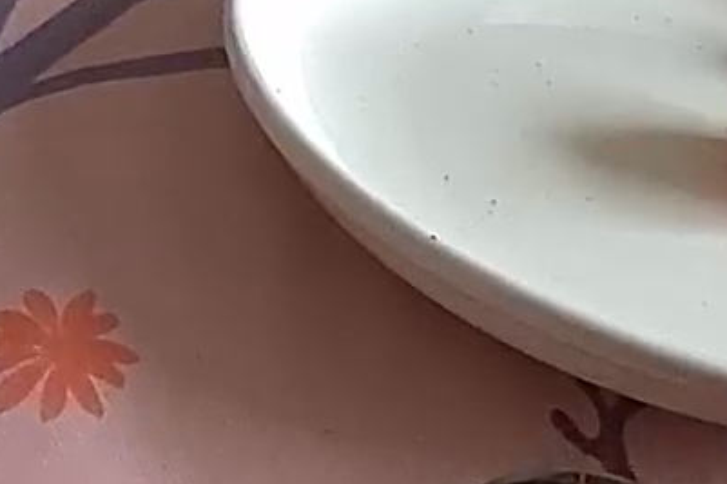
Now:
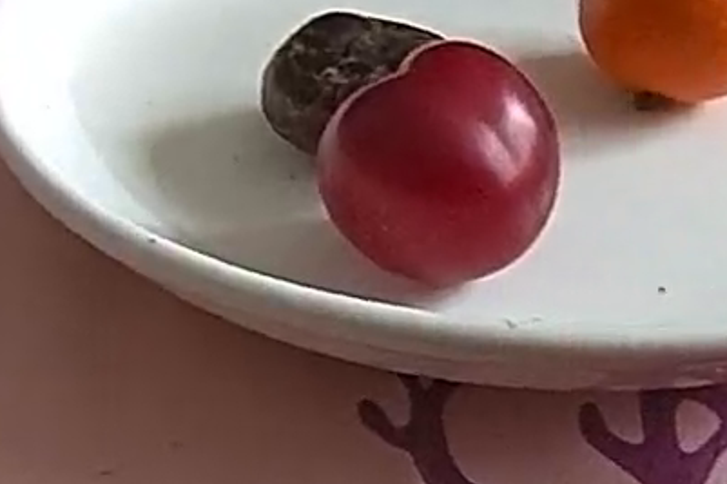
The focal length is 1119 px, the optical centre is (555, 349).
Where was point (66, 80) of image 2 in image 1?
[299, 68]
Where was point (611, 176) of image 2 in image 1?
out of view
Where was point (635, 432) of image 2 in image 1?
out of view
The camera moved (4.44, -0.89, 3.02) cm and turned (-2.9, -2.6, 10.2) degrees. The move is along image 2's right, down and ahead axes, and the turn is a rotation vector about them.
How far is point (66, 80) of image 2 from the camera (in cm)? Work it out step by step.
Same point in image 1: (299, 68)
Lens distortion: too large to triangulate
Depth: about 22.1 cm
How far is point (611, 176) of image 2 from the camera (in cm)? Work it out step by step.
Same point in image 1: out of view, so can't triangulate
Depth: about 23.3 cm
